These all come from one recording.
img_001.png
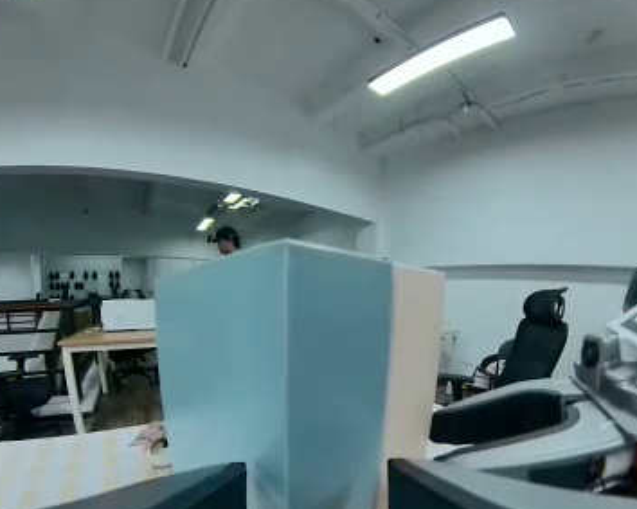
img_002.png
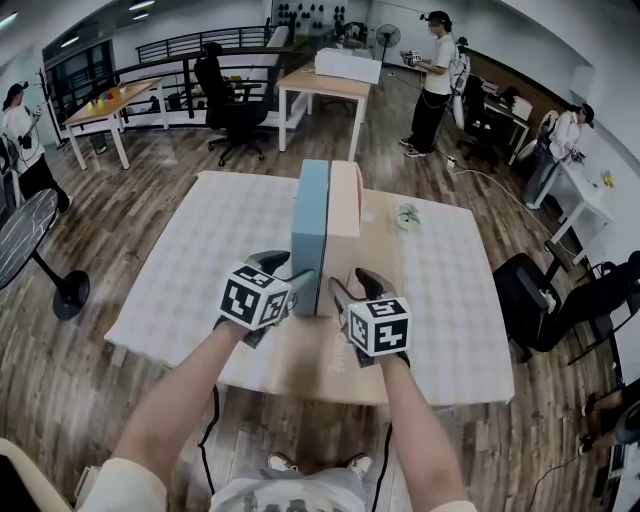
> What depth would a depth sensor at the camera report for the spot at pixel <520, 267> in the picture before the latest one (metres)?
~2.40 m
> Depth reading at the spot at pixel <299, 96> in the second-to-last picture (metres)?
~3.21 m
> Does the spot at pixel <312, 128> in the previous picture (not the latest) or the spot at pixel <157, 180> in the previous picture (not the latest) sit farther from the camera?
the spot at pixel <312, 128> in the previous picture (not the latest)
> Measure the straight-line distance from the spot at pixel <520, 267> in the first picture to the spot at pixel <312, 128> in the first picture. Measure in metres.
~2.75 m
